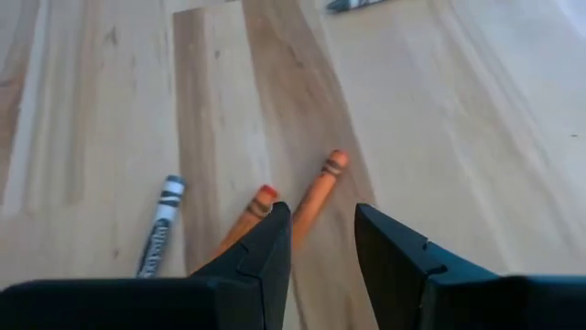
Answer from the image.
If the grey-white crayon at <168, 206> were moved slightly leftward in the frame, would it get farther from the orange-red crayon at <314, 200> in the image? yes
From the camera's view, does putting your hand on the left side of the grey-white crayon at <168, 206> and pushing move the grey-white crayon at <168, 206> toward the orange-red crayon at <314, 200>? yes
